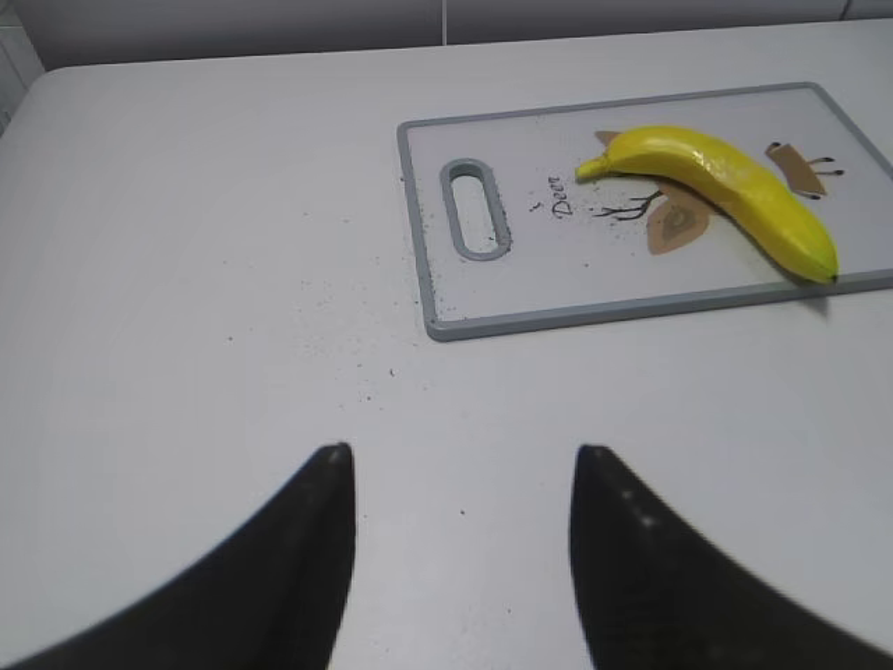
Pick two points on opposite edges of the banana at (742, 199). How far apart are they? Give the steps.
Actual size ≈ 16.1 cm
Opposite edges: (611, 143), (831, 238)
Size in the image = √((831 − 611)² + (238 − 143)²) = 240 px
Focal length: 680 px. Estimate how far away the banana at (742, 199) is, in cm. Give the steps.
Distance = focal length × actual size ÷ size in the image = 680 × 16.1 ÷ 240 = 45.6 cm
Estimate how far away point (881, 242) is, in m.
0.470
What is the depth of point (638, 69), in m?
0.620
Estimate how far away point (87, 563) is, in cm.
34.1
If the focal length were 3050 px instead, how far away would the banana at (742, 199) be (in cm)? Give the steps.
Distance = focal length × actual size ÷ size in the image = 3050 × 16.1 ÷ 240 = 204.6 cm
